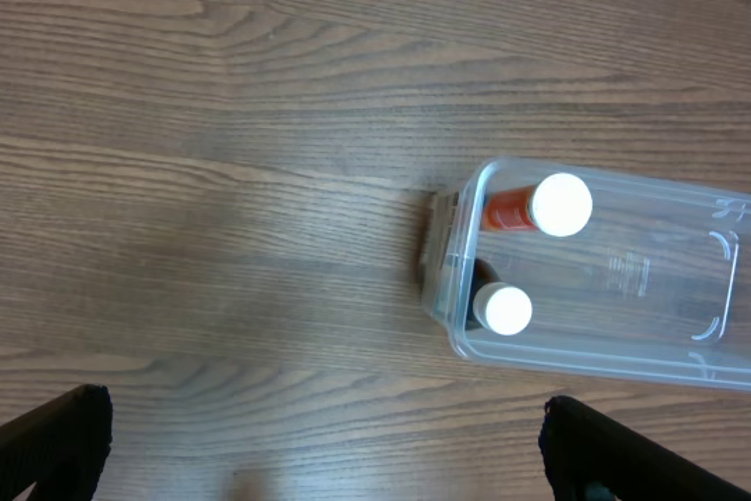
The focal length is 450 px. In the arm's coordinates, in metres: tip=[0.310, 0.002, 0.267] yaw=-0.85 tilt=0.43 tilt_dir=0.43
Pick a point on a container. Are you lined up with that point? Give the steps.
Container: pixel (645, 287)
Going straight down, the gripper lands at: (279, 279)
Offset right in the picture ≈ 0.334 m
Offset up in the picture ≈ -0.010 m
Picture right, in the arm's axes = (cos(yaw), sin(yaw)) = (cos(-0.85), sin(-0.85)) = (0.660, -0.751)
Picture up, in the arm's axes = (-sin(yaw), cos(yaw)) = (0.751, 0.660)
Move = offset right · picture right + offset up · picture up = 0.334 · (0.660, -0.751) + (-0.010) · (0.751, 0.660) = (0.213, -0.257) m
Goal = tip + move = (0.310, 0.002) + (0.213, -0.257) = (0.523, -0.255) m
Distance to move = √(0.213² + (-0.257)²) = 0.334 m
Lined up (within 0.02 m)? 0.334 ≥ 0.02, so no
